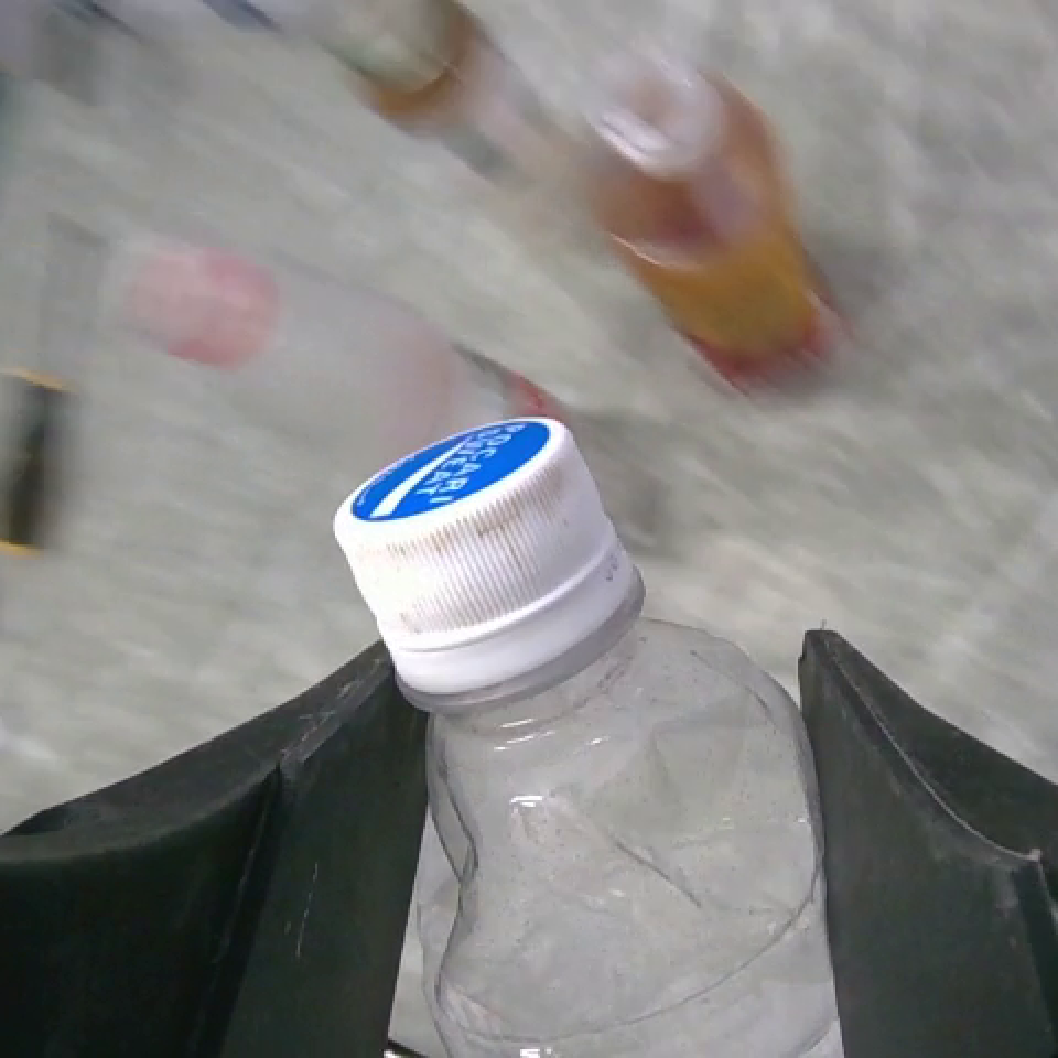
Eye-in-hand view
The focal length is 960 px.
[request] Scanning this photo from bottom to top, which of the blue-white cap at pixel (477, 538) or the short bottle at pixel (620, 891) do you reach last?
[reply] the blue-white cap
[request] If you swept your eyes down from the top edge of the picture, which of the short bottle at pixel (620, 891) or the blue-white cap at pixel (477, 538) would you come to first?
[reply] the blue-white cap
